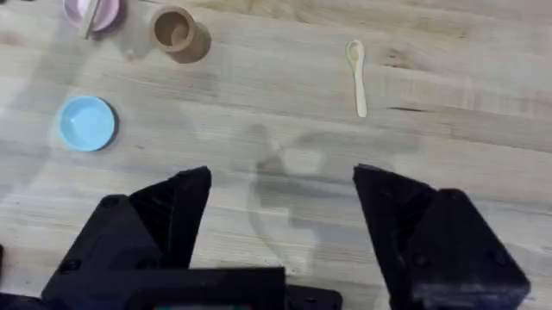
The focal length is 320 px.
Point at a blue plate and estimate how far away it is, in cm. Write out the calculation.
Location: (87, 122)
Opposite edges: (58, 124), (118, 124)
Span in pixels = 118 − 58 = 60 px
True span ≈ 8.4 cm
Distance = focal length × true span ÷ span in pixels = 320 × 8.4 ÷ 60 = 44.8 cm
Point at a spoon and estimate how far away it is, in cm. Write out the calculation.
Location: (358, 76)
Opposite edges: (355, 39), (358, 115)
Span in pixels = √((358 − 355)² + (115 − 39)²) = 76 px
True span ≈ 11.0 cm
Distance = focal length × true span ÷ span in pixels = 320 × 11.0 ÷ 76 = 46.3 cm
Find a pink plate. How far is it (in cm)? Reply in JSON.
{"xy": [105, 13], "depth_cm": 44.5}
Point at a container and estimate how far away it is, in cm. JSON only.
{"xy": [177, 34], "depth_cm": 43.5}
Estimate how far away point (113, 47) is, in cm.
45.2
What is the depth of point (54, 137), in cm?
45.4
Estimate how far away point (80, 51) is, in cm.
45.2
